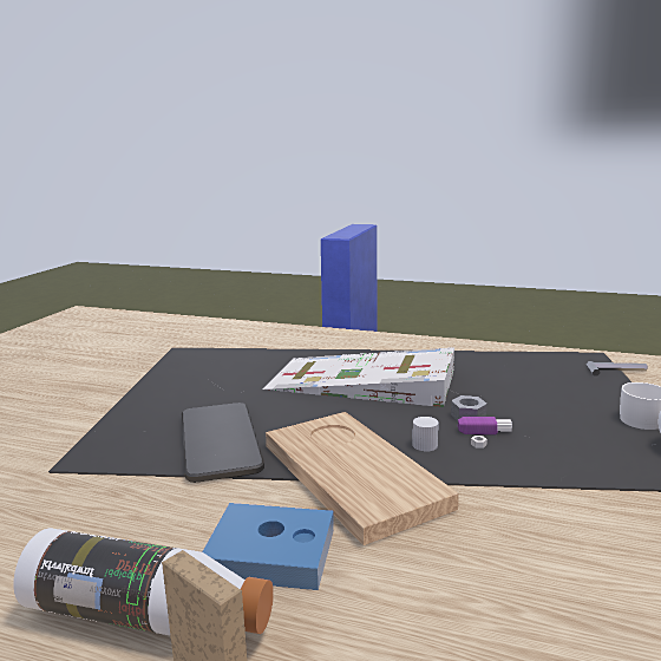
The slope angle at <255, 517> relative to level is 0°.
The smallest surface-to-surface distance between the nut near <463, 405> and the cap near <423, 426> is 2.1 inches.
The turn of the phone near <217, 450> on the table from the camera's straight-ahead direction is 14°.
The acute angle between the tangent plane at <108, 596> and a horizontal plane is 69°.
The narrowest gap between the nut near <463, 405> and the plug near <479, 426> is 0.3 inches.
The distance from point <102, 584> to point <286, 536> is 5.1 inches.
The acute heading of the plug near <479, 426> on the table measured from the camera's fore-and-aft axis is 87°.
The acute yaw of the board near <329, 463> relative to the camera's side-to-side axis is 61°.
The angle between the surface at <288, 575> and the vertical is 0°.
